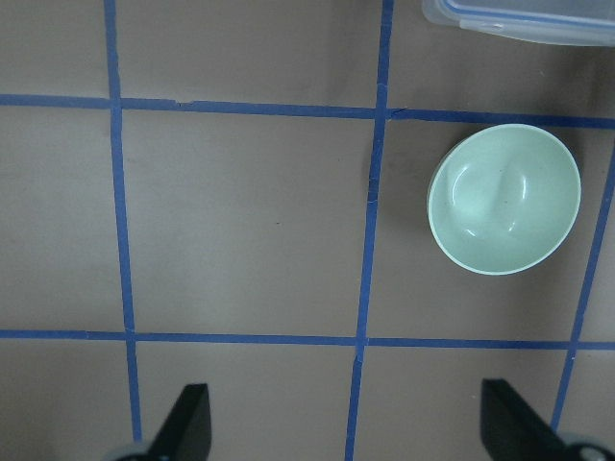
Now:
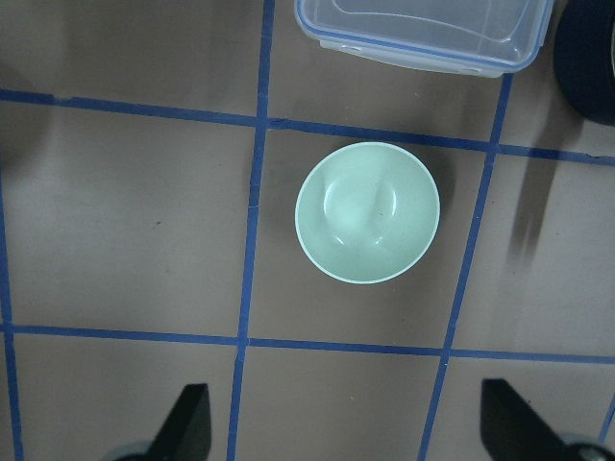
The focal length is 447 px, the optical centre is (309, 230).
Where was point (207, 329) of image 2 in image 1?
[325, 330]
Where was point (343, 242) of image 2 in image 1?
[472, 233]
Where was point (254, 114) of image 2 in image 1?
[373, 106]
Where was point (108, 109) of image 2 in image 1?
[227, 110]
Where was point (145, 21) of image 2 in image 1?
[264, 18]
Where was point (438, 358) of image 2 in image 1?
[565, 352]
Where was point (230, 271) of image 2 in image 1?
[348, 269]
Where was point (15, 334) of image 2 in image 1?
[137, 342]
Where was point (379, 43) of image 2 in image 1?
[524, 18]
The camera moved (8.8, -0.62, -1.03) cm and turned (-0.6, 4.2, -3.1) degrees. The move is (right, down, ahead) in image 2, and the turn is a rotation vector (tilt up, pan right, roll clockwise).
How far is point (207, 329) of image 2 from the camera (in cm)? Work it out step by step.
In image 1: (325, 330)
Lens distortion: small
With the camera's turn undone = (325, 330) rotated by (0.6, -4.2, 3.1) degrees = (287, 325)
Shift in x = 287 - 207 = 80 px
Pixels from centre = 287 - 309 = -22 px
Depth = (focal length * move right - pixels from centre * move ahead) / shift = (447 * 8.8 - (-22) * (-1.03)) / 80 = (3933.6 - 22.66) / 80 = 3910.94 / 80 = 48.9 cm
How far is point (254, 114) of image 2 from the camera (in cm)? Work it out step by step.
In image 1: (373, 106)
Lens distortion: small
With the camera's turn undone = (373, 106) rotated by (0.6, -4.2, 3.1) degrees = (347, 105)
Shift in x = 347 - 254 = 93 px
Pixels from centre = 347 - 309 = 38 px
Depth = (focal length * move right - pixels from centre * move ahead) / shift = (447 * 8.8 - 38 * (-1.03)) / 93 = (3933.6 - (-39.14)) / 93 = 3972.74 / 93 = 42.7 cm
